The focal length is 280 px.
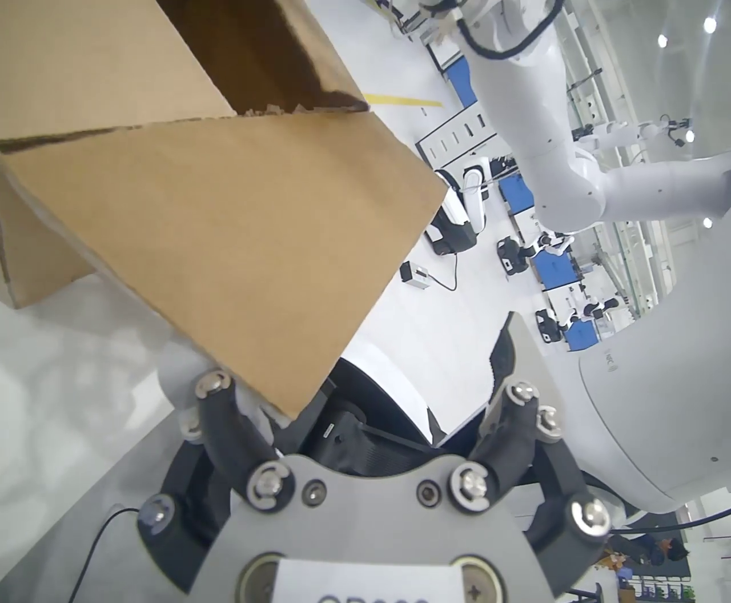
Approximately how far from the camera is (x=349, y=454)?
2.176 feet

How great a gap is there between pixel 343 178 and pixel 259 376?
0.492ft

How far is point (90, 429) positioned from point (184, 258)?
0.584 ft

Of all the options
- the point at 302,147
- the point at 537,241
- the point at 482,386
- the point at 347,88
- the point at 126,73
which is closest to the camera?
the point at 126,73

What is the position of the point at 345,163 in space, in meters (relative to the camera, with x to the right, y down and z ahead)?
(-0.021, -0.104, 0.202)

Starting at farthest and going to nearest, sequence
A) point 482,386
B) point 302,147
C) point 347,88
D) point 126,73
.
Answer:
point 482,386, point 347,88, point 302,147, point 126,73

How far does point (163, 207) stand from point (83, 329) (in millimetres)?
166

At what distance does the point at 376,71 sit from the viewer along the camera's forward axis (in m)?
2.75

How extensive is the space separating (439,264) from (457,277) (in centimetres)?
32.8

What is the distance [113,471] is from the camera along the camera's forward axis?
0.18m

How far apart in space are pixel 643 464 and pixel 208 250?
0.45m

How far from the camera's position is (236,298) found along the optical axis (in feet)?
0.35

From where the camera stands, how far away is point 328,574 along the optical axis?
0.158ft

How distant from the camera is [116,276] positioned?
0.272 feet

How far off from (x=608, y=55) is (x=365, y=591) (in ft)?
26.93

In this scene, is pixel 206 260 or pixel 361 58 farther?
pixel 361 58

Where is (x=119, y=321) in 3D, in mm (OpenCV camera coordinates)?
(-198, 16, 203)

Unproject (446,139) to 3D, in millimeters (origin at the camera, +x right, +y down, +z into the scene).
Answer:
(747, -1666, 2750)

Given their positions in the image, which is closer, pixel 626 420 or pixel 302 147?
pixel 302 147

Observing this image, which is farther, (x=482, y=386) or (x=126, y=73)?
(x=482, y=386)

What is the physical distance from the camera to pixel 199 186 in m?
0.11

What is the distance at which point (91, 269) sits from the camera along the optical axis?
195mm

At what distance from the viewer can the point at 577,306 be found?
5426 millimetres
